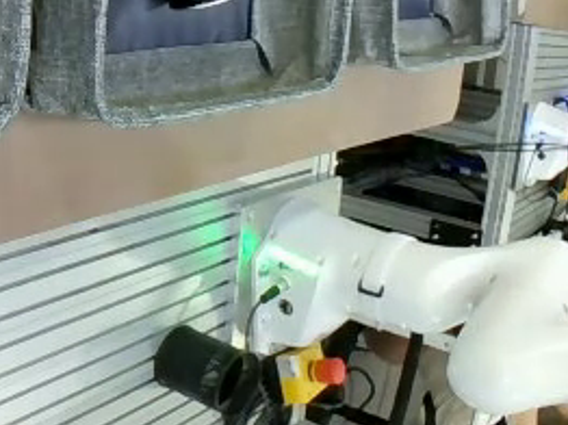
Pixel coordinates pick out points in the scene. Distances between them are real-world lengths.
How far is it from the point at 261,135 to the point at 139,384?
0.353 meters

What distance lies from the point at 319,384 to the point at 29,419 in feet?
1.518

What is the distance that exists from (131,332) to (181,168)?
0.961 feet

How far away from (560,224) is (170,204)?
1.876m

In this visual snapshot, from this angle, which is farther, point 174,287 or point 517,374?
point 174,287

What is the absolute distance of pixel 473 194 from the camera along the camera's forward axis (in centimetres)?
230.1

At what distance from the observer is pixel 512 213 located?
203.5cm

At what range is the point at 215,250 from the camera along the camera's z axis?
95.0 centimetres

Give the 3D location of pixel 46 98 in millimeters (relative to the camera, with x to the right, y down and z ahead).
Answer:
(-145, -71, 466)

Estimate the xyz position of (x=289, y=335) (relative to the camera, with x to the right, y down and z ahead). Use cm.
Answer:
(0.8, 16.3, 103.9)

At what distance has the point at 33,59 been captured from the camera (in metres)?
0.458

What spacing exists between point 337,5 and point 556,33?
162.3 centimetres

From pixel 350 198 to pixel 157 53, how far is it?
65.58 inches

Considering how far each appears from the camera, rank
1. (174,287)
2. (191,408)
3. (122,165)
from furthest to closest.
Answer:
(191,408) > (174,287) > (122,165)

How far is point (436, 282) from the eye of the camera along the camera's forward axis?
0.912 meters

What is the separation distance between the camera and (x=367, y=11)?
71.9 centimetres

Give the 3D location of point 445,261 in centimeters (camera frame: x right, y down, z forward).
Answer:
(19.3, 5.7, 92.5)

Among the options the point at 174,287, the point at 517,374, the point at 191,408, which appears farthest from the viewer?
the point at 191,408

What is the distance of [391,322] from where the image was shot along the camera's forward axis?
0.947 meters

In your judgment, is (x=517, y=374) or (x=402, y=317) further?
(x=402, y=317)

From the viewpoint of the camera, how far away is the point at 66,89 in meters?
0.447

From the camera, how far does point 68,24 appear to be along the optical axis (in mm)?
432

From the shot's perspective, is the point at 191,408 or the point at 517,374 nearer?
the point at 517,374
